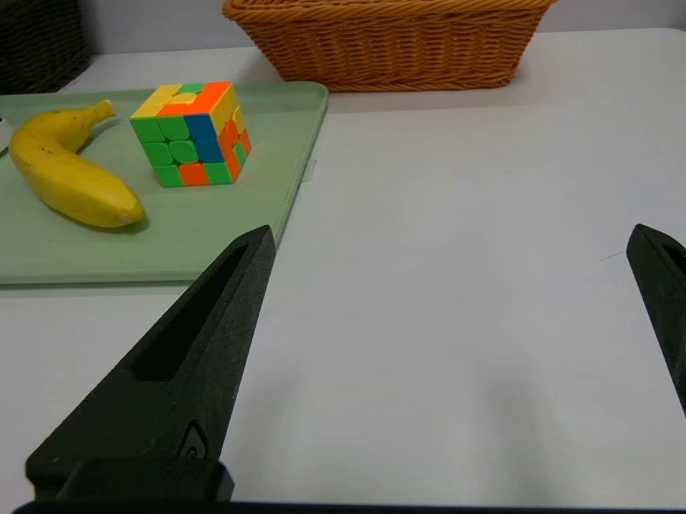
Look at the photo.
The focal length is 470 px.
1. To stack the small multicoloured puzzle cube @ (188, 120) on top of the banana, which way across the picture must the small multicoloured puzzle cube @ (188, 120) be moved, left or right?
left
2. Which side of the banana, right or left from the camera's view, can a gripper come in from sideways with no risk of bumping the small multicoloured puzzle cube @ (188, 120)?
left
